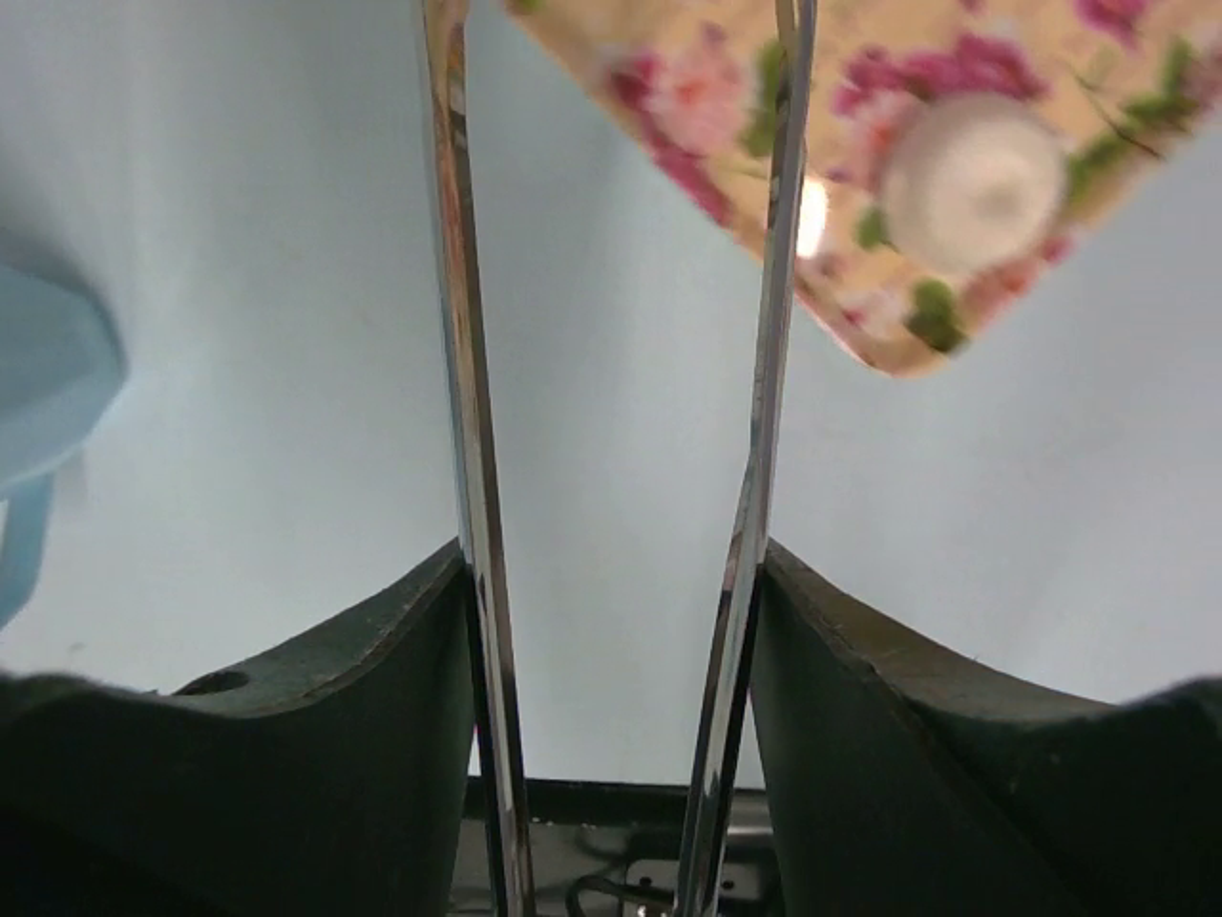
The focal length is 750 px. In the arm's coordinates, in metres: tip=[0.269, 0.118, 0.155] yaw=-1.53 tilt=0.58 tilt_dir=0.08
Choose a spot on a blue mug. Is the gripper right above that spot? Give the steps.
Blue mug: at (62, 354)
Where the gripper would land: (626, 395)
Error right in the picture ~ -0.182 m
Error up in the picture ~ 0.023 m
Picture right, in the arm's axes = (cos(yaw), sin(yaw)) = (cos(-1.53), sin(-1.53)) = (0.041, -0.999)
Picture up, in the arm's axes = (-sin(yaw), cos(yaw)) = (0.999, 0.041)
Move = error right * picture right + error up * picture up = -0.182 * (0.041, -0.999) + 0.023 * (0.999, 0.041) = (0.016, 0.183) m
Target = tip + move = (0.269, 0.118) + (0.016, 0.183) = (0.285, 0.301) m
Distance to move = sqrt(0.016**2 + 0.183**2) = 0.184 m
Lined up (within 0.02 m)? 0.184 >= 0.02, so no
